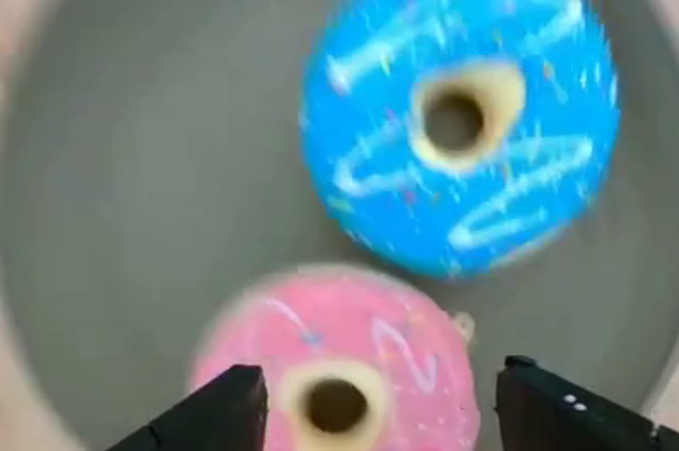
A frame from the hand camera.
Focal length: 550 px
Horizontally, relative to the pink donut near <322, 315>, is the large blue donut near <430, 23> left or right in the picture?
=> right
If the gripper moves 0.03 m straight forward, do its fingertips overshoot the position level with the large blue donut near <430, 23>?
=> no
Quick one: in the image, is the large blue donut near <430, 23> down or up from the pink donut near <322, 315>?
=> up
